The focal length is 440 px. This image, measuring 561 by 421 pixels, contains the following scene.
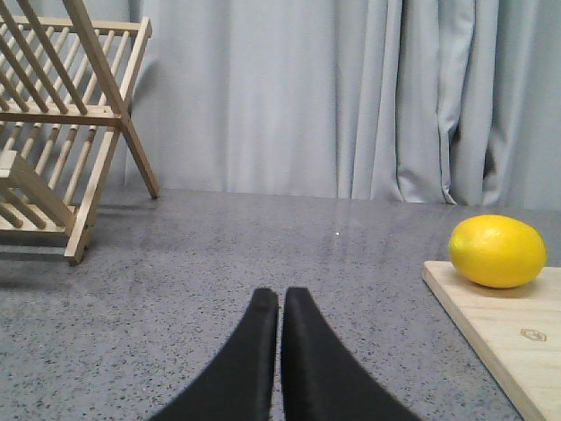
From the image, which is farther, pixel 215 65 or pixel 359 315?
pixel 215 65

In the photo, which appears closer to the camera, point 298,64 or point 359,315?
point 359,315

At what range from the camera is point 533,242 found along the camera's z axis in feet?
1.230

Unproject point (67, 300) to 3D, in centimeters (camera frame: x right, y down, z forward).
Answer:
(-18.0, 7.6, 38.0)

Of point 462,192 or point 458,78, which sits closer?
point 458,78

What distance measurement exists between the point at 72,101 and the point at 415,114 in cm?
52.9

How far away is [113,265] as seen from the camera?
45.4cm

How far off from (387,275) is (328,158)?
0.341 m

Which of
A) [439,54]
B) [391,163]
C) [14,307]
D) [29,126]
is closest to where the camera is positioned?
[14,307]

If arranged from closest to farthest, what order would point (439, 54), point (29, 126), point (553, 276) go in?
point (553, 276)
point (29, 126)
point (439, 54)

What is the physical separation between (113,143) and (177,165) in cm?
24.2

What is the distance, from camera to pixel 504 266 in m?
0.367

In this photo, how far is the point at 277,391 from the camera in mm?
107

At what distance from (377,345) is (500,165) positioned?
0.545 metres

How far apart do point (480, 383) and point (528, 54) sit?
600mm

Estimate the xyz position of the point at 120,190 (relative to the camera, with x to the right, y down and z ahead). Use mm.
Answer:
(-269, -34, 748)

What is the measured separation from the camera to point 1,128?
0.562 metres

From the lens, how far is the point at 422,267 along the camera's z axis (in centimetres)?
45.4

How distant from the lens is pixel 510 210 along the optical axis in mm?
754

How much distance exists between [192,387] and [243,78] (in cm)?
73.1

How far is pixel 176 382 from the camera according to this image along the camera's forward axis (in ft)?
0.935

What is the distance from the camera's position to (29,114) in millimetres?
521

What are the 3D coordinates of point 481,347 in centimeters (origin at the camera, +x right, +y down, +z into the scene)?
(14.2, 9.6, 31.8)
